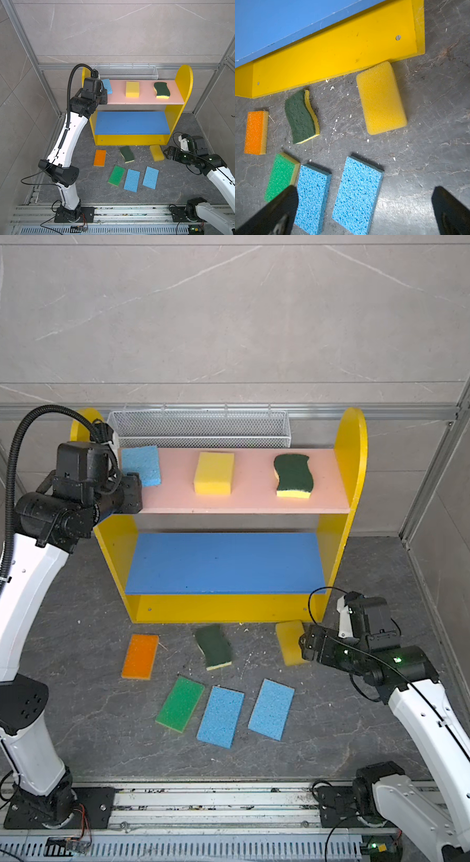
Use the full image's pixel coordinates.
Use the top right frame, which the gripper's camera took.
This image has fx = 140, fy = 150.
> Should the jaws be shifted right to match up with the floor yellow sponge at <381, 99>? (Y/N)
Y
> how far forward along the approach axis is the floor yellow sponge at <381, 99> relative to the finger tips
About 16.9 cm, forward only.
